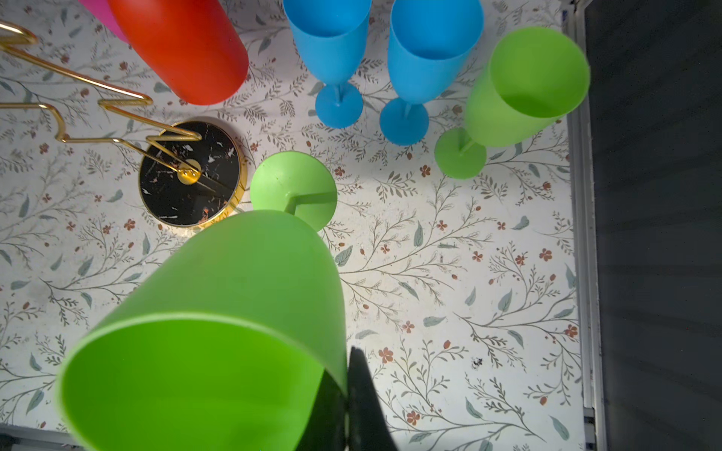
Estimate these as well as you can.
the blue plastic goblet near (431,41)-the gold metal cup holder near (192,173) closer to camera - The blue plastic goblet.
